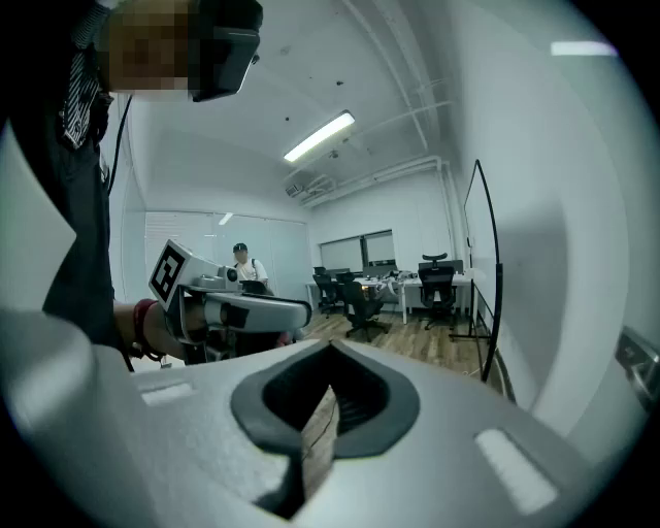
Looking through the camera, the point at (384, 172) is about 8.9 ft away.
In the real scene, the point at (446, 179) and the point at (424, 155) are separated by 1.9 ft, point to point.
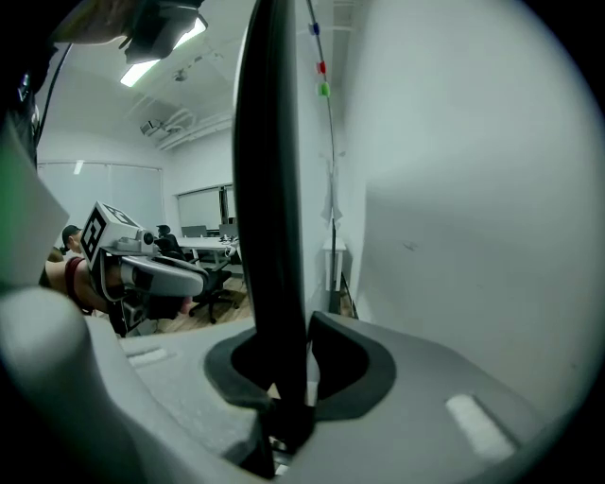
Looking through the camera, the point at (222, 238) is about 8.1 ft away.
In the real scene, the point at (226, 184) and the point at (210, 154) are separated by 2.6 ft, point to point.
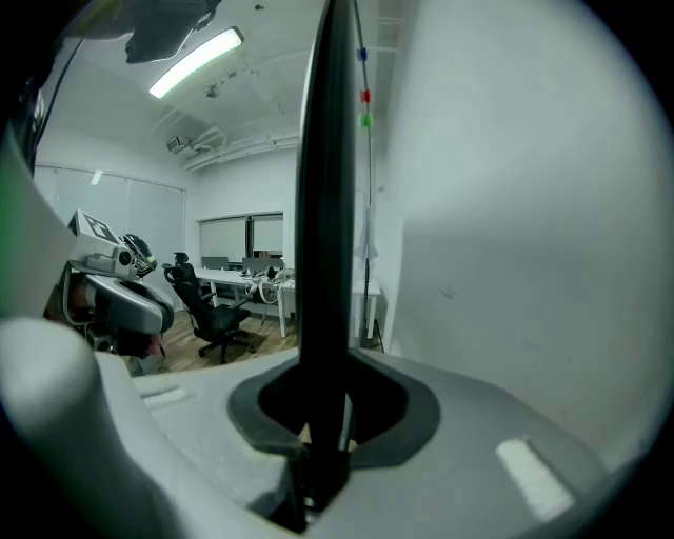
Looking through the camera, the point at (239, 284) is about 6.6 ft away.
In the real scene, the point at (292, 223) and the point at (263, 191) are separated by 2.8 ft, point to point.
